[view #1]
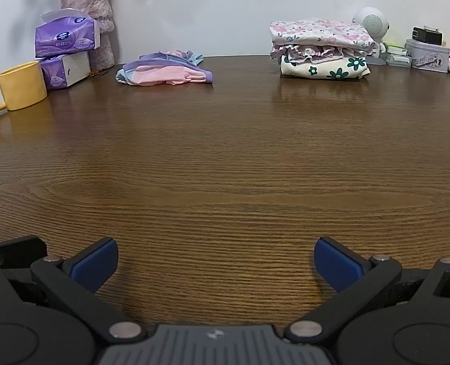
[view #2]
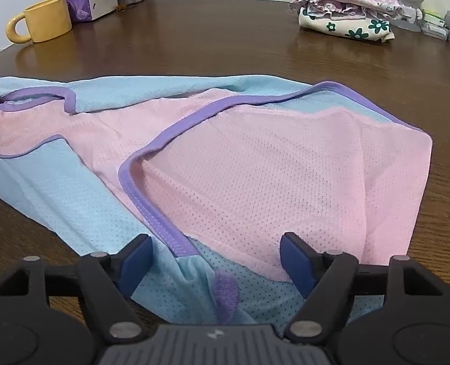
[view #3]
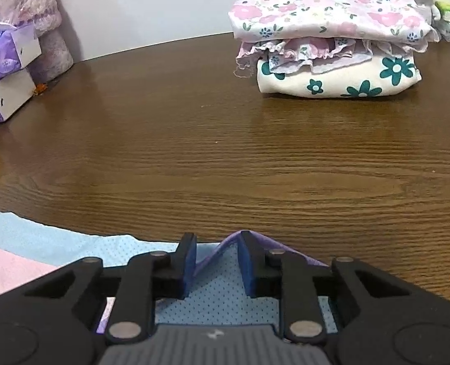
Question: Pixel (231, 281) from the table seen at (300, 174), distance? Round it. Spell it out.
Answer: Ten centimetres

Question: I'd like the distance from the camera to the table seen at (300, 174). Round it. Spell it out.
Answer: Twenty-one centimetres

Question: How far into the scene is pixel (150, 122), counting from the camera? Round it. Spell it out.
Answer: Thirty centimetres

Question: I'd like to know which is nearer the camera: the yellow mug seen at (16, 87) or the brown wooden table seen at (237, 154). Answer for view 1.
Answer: The brown wooden table

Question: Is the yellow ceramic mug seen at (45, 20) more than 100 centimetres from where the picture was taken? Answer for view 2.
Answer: Nope

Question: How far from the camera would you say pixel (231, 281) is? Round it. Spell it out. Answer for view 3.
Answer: Fourteen centimetres

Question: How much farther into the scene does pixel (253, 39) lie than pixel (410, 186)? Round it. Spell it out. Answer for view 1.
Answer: Forty-eight centimetres

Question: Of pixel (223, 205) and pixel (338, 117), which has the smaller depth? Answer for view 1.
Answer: Pixel (223, 205)

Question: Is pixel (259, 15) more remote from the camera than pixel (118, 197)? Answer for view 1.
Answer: Yep

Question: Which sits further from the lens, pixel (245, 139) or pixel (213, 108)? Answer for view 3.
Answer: Pixel (213, 108)

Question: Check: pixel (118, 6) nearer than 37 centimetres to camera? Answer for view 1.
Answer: Nope

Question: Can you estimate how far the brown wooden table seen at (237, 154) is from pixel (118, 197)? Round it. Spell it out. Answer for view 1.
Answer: Eleven centimetres

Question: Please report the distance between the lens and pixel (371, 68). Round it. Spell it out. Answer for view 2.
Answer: Thirty-four centimetres

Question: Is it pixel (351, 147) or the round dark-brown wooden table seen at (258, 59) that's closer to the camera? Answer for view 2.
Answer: Pixel (351, 147)

